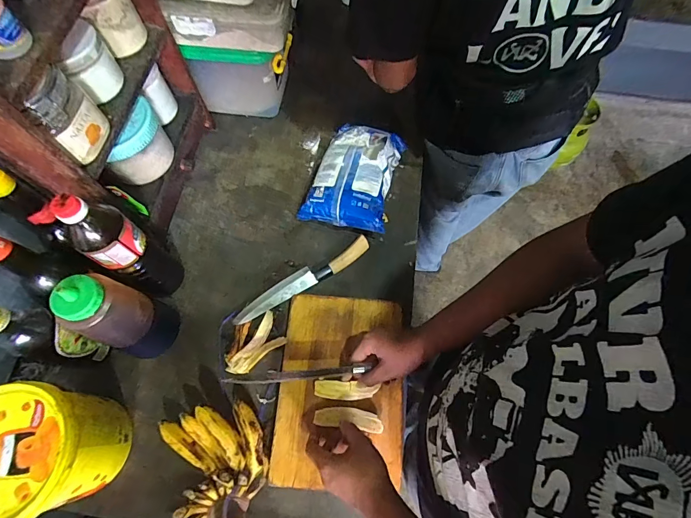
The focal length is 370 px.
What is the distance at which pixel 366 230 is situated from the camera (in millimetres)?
708

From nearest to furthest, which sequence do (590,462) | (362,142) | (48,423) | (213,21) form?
(590,462)
(48,423)
(213,21)
(362,142)

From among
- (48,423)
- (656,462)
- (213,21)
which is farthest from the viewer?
(213,21)

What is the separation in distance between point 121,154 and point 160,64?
8.51 inches

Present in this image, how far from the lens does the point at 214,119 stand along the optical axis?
2.794 ft

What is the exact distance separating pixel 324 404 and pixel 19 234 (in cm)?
51.9

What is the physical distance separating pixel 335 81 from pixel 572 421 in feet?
3.020

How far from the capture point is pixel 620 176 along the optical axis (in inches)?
73.23

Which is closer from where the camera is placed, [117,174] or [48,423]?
[48,423]

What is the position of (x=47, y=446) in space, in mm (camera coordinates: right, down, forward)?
(-365, 230, 448)

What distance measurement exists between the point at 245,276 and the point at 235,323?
93 millimetres

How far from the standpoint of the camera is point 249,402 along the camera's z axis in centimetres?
61.0

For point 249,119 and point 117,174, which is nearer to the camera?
point 117,174

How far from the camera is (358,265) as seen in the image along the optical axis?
2.272 feet

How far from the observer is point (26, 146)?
438 mm

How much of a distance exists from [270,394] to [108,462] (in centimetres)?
24.6

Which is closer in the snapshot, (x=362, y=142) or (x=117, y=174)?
(x=117, y=174)

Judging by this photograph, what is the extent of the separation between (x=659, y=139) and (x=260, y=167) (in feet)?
7.347

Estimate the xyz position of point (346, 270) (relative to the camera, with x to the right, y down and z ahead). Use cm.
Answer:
(0.1, 2.2, 68.9)

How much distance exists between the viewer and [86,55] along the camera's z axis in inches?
19.28

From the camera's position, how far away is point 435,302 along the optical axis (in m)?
1.529

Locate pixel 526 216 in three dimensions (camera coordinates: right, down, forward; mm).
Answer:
(840, -196, 1699)

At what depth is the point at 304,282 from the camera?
672 millimetres
